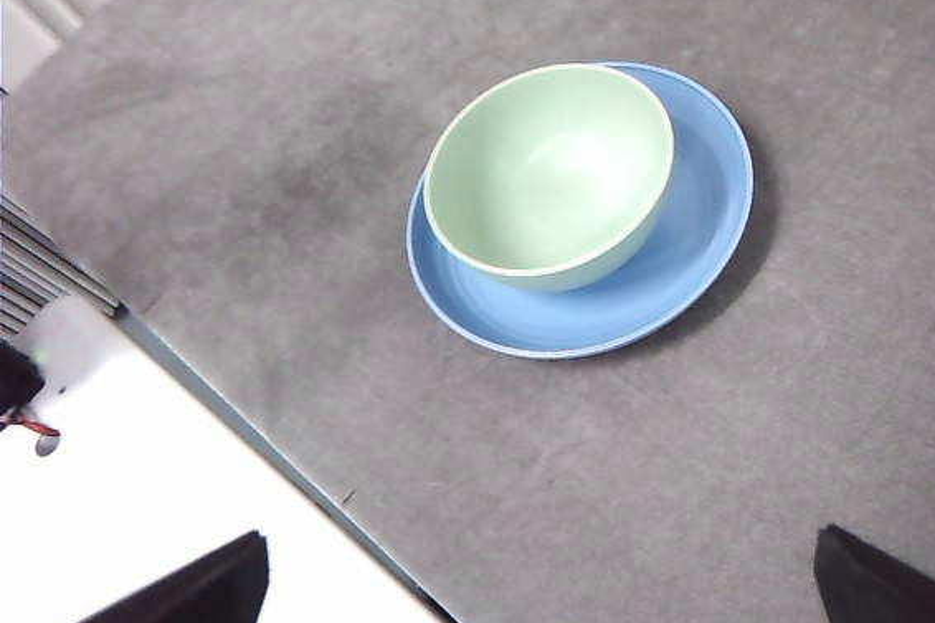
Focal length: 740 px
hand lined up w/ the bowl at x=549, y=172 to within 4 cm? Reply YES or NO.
YES.

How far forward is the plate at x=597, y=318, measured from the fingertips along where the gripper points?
About 28.3 cm.

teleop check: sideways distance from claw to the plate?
Right: 3.0 cm.

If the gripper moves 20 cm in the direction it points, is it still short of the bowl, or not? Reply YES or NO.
YES.

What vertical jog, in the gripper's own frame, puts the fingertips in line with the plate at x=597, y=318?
Down: 4.6 cm.

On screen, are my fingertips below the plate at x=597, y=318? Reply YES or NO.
YES.

